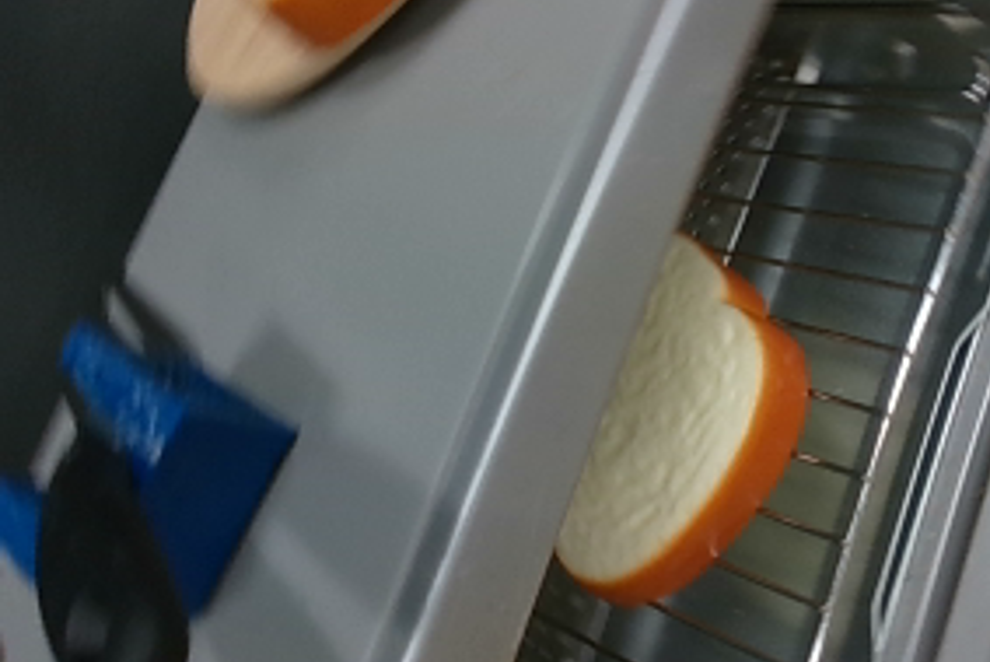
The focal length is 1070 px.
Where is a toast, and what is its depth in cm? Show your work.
Position in the image: (690, 415)
Opposite edges: (629, 605), (755, 289)
Apparent size = sqrt((755 - 629)**2 + (605 - 289)**2) = 340 px
Actual size ~ 9.8 cm
Distance from the camera = focal length * actual size / apparent size = 1070 * 9.8 / 340 = 30.8 cm
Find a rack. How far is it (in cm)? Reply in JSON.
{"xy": [883, 274], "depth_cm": 38.3}
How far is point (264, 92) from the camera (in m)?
0.307
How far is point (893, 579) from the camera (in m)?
0.328
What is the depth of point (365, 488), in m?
0.240
